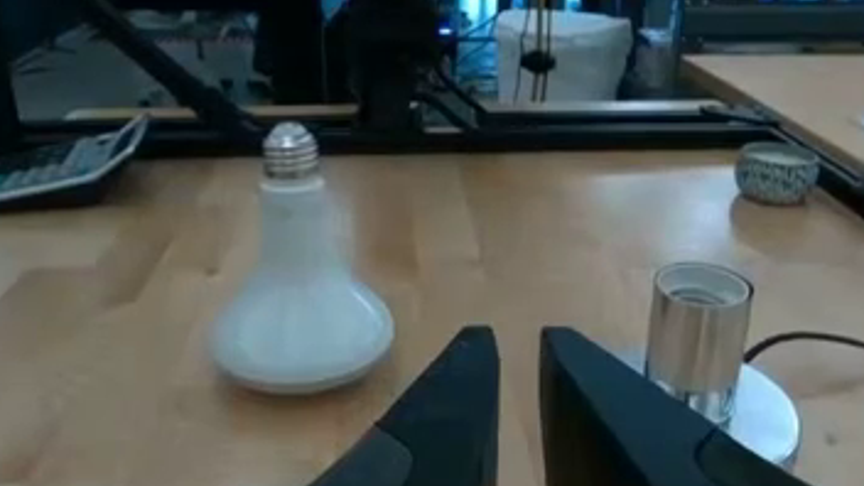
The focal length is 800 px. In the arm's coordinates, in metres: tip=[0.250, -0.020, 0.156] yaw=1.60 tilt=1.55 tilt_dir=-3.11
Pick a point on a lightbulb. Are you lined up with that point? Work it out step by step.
Lightbulb: pixel (300, 332)
Where the gripper would land, going straight down: below the image
Error right in the image ≈ -0.075 m
Error up in the image ≈ 0.232 m
Image right, in the arm's axes = (cos(yaw), sin(yaw)) = (cos(1.60), sin(1.60)) = (-0.029, 1.000)
Image up, in the arm's axes = (-sin(yaw), cos(yaw)) = (-1.000, -0.029)
Move = error right * image right + error up * image up = -0.075 * (-0.029, 1.000) + 0.232 * (-1.000, -0.029) = (-0.230, -0.082) m
Goal = tip + move = (0.250, -0.020) + (-0.230, -0.082) = (0.020, -0.102) m
Length of the move = sqrt((-0.230)^2 + (-0.082)^2) = 0.244 m
Lined up (within 0.02 m)? 0.244 >= 0.02, so no
